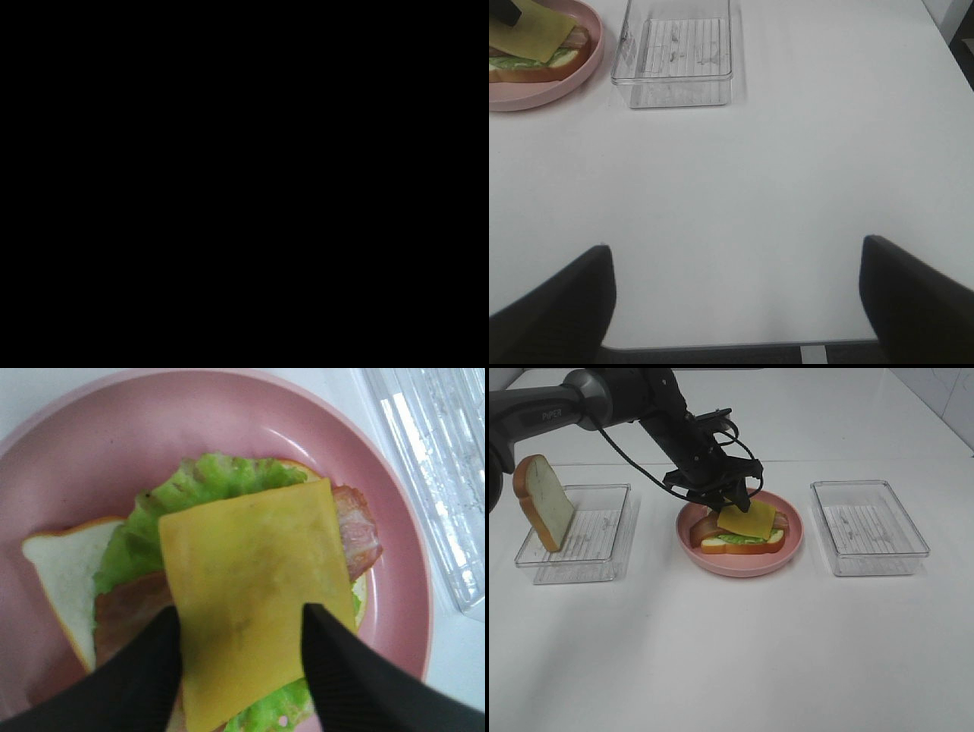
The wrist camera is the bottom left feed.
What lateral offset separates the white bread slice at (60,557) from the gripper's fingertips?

2.5 inches to the left, approximately.

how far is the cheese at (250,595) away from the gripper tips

roughly 0.6 inches

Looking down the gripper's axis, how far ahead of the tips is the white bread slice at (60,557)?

0.7 inches.

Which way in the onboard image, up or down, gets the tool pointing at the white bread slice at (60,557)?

Up, in the camera frame.

